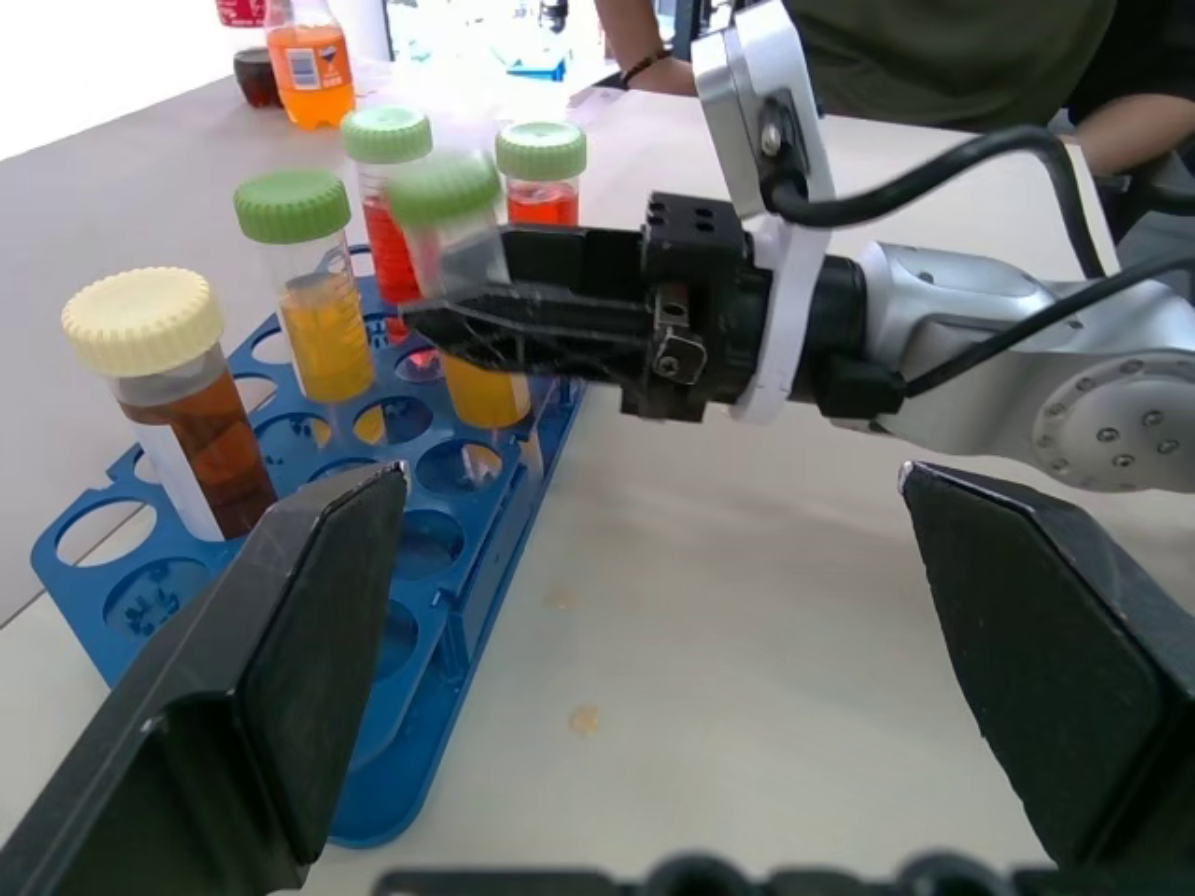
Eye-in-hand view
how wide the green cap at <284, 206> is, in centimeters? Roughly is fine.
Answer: Around 3 cm.
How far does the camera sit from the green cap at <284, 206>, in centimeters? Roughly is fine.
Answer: Around 22 cm.
